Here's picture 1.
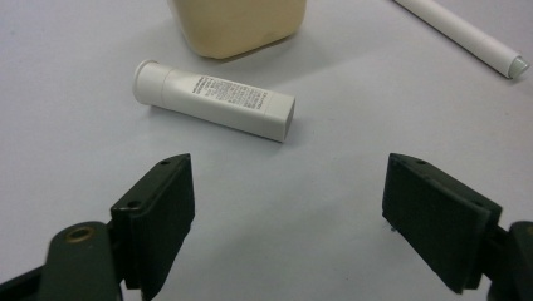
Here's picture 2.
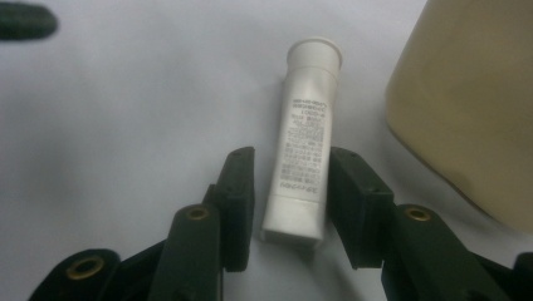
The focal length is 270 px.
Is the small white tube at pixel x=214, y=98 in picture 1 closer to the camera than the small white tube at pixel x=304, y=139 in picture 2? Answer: no
